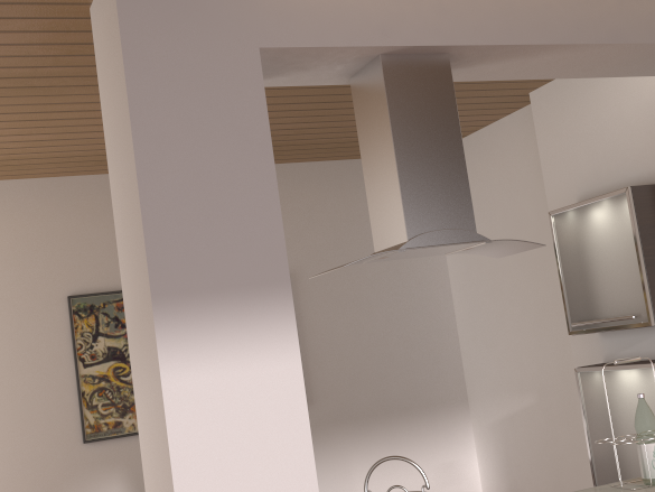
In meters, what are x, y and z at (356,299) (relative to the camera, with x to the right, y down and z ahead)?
(0.18, 0.33, 6.09)

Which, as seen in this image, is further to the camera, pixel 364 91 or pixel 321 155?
pixel 321 155

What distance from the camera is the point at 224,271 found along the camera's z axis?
2750 millimetres

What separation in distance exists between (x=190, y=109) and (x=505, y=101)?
2.79 meters

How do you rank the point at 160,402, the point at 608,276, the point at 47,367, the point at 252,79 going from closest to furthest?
the point at 160,402, the point at 252,79, the point at 608,276, the point at 47,367

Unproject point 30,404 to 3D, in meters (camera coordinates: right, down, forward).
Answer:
(-1.58, 0.84, 5.31)

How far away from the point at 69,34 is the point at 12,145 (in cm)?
152

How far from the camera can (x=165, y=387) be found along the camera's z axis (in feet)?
8.67

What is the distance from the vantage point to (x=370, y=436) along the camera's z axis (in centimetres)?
599

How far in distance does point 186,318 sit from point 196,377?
159 millimetres

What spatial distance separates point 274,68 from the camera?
10.2 ft

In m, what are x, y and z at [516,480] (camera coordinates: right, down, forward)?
(1.11, 1.37, 5.82)

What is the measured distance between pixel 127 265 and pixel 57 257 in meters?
2.69

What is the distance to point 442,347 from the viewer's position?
6.26 meters

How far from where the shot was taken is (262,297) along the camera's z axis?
109 inches

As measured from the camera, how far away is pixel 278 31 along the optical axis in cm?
292

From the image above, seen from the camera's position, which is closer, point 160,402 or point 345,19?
point 160,402

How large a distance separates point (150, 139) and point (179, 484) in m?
0.93

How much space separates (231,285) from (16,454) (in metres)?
3.01

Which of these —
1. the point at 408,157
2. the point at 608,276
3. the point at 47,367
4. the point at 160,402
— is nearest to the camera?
the point at 160,402

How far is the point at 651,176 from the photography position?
4316mm

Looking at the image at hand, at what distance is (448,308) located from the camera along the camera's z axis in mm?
6316

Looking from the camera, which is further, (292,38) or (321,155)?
(321,155)
